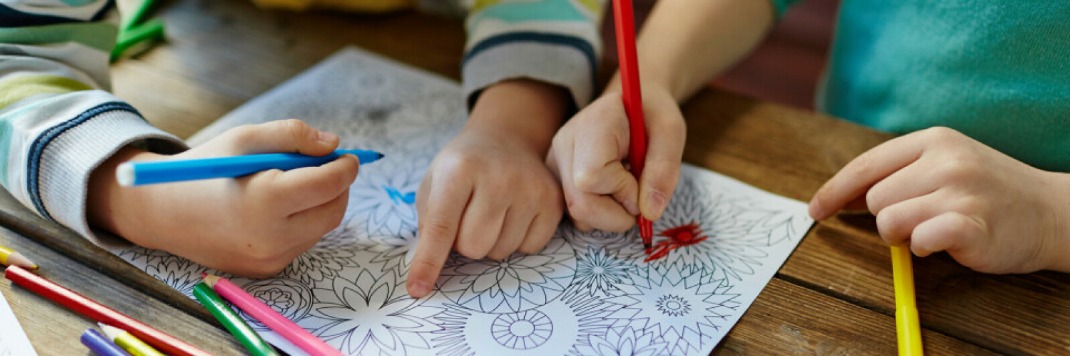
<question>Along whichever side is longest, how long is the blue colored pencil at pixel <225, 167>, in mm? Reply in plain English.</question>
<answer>Based on the photo, the length of the blue colored pencil at pixel <225, 167> is estimated at 121 millimetres.</answer>
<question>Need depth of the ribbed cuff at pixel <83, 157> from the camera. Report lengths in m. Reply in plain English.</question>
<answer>In this image, the depth of the ribbed cuff at pixel <83, 157> is roughly 0.486 metres.</answer>
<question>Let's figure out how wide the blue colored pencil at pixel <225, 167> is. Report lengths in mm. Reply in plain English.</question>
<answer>From the image, the width of the blue colored pencil at pixel <225, 167> is estimated at 8 millimetres.</answer>
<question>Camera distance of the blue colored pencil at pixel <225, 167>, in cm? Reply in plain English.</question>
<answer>Measured from the camera, the blue colored pencil at pixel <225, 167> is 44.4 centimetres away.</answer>
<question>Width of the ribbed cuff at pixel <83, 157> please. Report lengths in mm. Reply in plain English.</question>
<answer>The width of the ribbed cuff at pixel <83, 157> is 72 millimetres.</answer>
